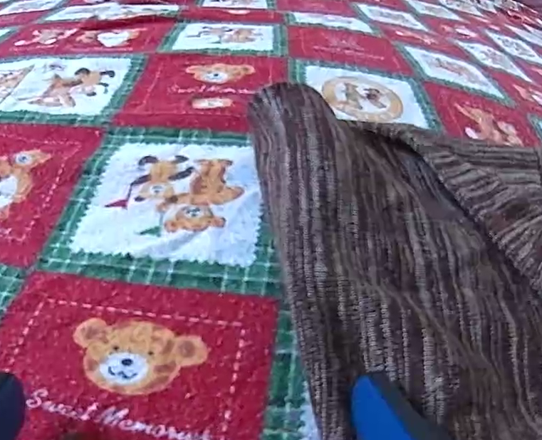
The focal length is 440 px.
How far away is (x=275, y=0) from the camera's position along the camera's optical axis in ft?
1.547

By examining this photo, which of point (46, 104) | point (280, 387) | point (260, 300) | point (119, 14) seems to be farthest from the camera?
point (119, 14)

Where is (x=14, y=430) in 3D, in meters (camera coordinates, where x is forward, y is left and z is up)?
(0.085, 0.062, -0.052)

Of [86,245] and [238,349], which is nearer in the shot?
[238,349]

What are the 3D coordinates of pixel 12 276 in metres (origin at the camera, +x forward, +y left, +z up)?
(0.137, 0.093, -0.020)

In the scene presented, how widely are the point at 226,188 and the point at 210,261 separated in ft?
0.137

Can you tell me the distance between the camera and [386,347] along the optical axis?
0.124 m

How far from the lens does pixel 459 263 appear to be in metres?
0.155

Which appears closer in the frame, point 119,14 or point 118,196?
point 118,196

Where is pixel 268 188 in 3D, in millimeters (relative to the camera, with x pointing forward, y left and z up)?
(172, 1, 12)

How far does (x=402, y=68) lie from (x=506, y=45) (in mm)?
308

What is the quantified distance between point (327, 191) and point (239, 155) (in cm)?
5.7

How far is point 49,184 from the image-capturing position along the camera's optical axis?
0.581 ft

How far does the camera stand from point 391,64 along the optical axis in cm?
31.7

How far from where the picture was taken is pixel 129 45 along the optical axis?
0.307m

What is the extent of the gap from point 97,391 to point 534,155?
0.804ft

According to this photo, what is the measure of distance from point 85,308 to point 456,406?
121mm

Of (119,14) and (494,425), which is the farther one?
(119,14)

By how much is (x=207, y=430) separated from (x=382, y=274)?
0.248 feet

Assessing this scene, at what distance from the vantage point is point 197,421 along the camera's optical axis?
0.110 m

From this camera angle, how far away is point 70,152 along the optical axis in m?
0.195

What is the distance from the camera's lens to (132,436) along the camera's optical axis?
10.3 cm

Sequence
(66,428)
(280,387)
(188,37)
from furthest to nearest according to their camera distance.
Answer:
(188,37) → (280,387) → (66,428)
